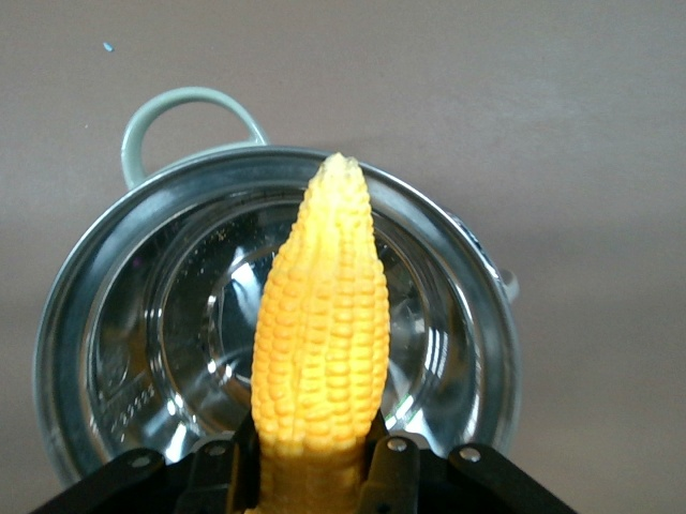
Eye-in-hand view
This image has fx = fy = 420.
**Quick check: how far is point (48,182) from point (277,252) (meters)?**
0.189 m

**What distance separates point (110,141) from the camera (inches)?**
12.3 in

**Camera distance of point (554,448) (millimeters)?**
346 mm

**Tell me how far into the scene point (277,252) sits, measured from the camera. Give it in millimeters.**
295 mm

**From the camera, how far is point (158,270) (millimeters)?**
232 mm

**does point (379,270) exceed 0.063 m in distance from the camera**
Yes

